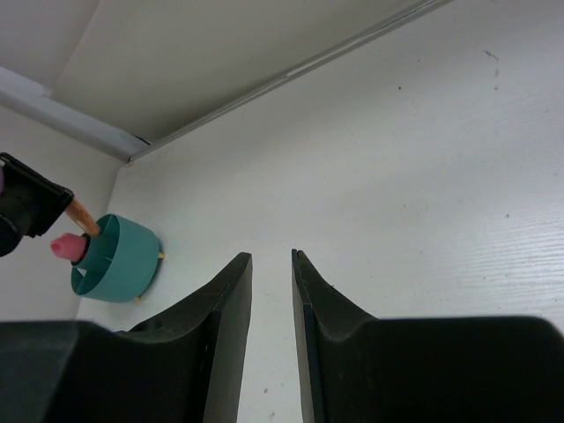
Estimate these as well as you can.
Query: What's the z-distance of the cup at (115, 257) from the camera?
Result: Depth: 54.2 centimetres.
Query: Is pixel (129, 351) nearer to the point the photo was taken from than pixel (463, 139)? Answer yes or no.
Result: Yes.
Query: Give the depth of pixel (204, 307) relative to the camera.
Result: Roughly 8.6 centimetres from the viewpoint.
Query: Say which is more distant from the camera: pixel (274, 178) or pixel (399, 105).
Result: The farther one is pixel (274, 178).
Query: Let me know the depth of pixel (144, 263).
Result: I'd say 58.7 centimetres.
